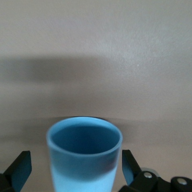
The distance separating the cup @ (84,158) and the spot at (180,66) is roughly 143 mm.
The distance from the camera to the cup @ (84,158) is 136 mm.
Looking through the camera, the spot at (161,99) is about 185 mm away.
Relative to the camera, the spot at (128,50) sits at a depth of 171 mm.
